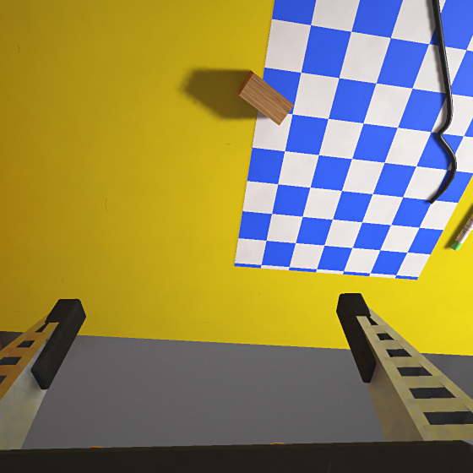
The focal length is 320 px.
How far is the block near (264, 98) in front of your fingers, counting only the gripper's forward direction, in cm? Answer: I'd say 29.6 cm.
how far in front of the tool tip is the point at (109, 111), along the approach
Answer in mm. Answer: It's 331 mm.
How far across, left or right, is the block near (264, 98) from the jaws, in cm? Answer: Roughly 4.5 cm right for the block near (264, 98).
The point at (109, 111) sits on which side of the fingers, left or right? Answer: It's left for the point at (109, 111).
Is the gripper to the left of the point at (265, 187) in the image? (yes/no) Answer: yes
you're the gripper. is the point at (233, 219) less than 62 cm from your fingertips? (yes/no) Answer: yes
